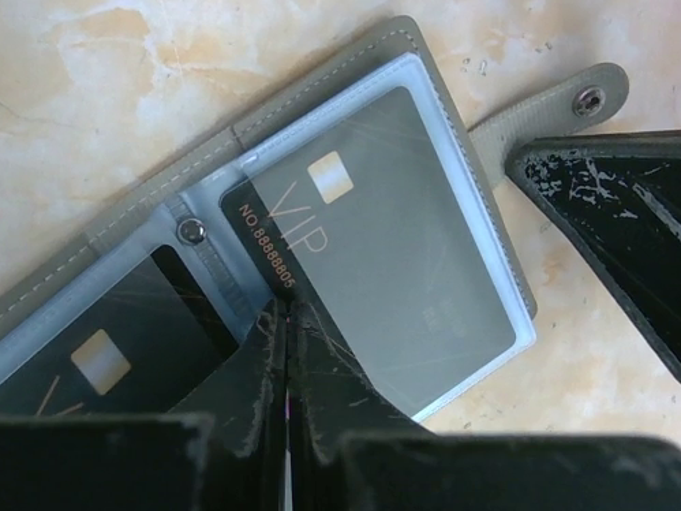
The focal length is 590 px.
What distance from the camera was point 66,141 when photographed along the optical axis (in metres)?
0.12

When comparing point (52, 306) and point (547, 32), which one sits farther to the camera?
point (547, 32)

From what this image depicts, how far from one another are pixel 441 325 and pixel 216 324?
0.06 m

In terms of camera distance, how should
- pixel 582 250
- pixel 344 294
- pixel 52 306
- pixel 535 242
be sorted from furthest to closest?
pixel 535 242 → pixel 582 250 → pixel 344 294 → pixel 52 306

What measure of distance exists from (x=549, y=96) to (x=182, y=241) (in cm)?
12.6

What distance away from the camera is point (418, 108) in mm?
154

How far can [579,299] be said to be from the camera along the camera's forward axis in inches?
8.67

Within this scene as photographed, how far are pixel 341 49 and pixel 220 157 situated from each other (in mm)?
44

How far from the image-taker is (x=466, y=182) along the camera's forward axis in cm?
16.3

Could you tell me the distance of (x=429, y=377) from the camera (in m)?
0.17

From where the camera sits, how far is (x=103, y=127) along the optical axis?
0.12 m

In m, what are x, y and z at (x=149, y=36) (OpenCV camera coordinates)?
(-0.043, -0.049, 0.127)

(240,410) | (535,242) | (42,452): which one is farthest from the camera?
(535,242)

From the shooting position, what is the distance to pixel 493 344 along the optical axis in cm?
17.4

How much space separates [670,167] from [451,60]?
6.4cm

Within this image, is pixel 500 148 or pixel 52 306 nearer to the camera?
pixel 52 306

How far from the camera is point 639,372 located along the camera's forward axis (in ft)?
0.81

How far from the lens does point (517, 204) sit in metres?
0.20

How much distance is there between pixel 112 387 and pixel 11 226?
42mm

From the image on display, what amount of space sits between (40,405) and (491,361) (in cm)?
12.1

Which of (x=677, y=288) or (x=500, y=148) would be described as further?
(x=500, y=148)

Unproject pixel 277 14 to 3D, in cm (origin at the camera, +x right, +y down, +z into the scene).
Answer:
(-1.6, -5.9, 14.2)

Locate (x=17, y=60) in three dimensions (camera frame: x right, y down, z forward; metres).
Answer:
(-0.066, -0.040, 0.114)
